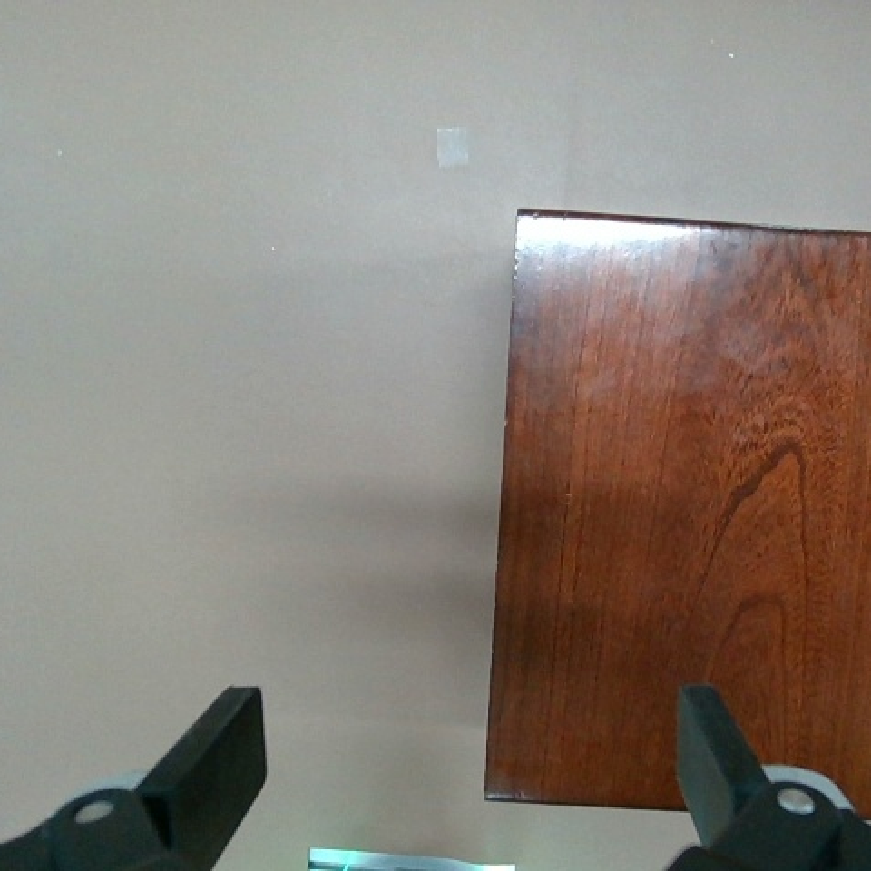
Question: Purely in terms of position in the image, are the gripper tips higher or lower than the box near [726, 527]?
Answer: In the image, the gripper tips appear lower than the box near [726, 527].

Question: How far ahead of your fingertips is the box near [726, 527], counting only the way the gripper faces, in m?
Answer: Around 0.228 m to go.

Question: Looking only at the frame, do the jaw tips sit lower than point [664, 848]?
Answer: No.

